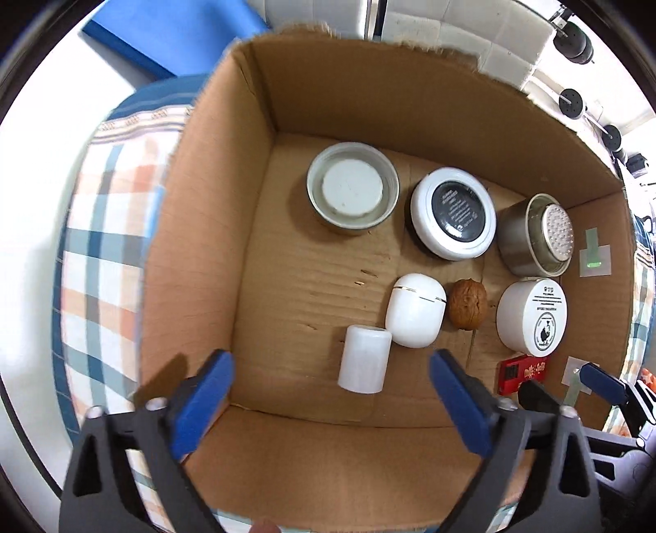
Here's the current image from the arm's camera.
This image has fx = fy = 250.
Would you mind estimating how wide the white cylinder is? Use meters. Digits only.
0.031
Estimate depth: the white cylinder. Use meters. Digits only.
0.159
